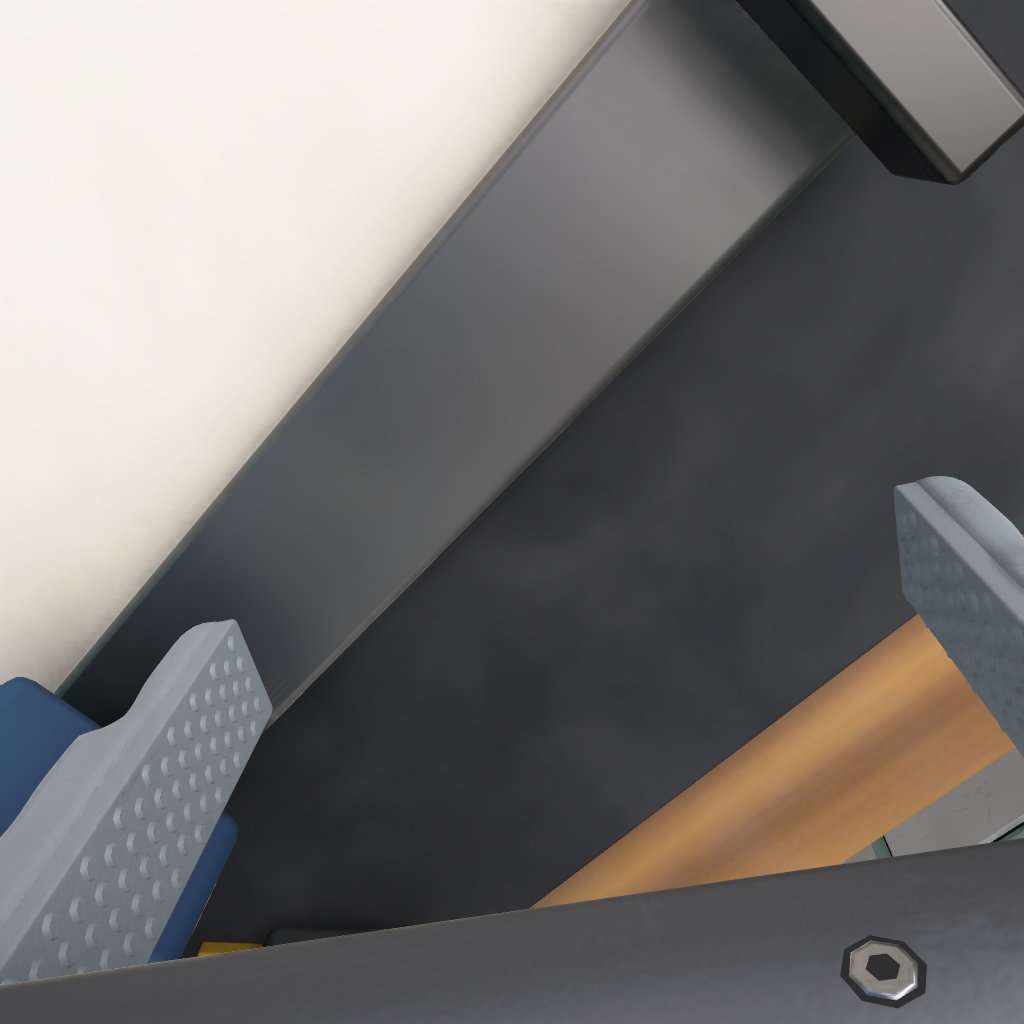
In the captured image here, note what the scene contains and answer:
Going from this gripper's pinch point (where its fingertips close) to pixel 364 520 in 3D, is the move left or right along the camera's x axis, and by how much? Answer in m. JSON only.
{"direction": "left", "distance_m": 0.040}

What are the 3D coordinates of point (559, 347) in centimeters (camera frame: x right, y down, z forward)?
(0.9, -3.2, 17.5)

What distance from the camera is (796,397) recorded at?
0.194m

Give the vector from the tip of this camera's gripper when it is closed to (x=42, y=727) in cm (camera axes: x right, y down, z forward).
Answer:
(-10.6, 2.9, 3.4)

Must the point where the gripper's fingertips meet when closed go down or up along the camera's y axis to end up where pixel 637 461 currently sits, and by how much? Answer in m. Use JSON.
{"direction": "up", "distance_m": 0.027}

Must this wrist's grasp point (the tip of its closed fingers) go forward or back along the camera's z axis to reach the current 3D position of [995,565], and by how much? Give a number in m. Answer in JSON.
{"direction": "back", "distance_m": 0.039}

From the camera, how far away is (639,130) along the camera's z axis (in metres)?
0.159

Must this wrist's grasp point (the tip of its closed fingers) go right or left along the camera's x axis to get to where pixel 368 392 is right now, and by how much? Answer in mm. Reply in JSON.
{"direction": "left", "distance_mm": 37}

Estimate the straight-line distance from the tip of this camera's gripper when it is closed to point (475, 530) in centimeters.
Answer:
6.4

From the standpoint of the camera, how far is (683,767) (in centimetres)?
23.6

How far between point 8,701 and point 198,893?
5.6cm

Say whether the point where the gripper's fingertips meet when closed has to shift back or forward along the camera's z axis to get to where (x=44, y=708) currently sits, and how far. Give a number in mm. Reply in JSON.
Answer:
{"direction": "forward", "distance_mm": 37}

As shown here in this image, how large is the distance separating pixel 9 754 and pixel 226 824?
0.159ft

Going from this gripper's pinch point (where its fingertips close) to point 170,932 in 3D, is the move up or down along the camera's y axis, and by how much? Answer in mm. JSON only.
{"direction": "down", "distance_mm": 66}

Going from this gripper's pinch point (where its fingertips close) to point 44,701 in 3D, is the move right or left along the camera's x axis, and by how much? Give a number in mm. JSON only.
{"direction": "left", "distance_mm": 108}

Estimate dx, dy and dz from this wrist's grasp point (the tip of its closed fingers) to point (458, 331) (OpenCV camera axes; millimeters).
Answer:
(-19, -51, 24)

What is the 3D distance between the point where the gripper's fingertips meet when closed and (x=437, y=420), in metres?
0.052

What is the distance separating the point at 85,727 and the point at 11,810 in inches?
1.03

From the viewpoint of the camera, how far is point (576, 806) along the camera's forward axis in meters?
0.244

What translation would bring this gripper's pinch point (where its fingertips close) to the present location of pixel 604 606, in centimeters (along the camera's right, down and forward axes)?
(1.5, 0.7, 6.7)
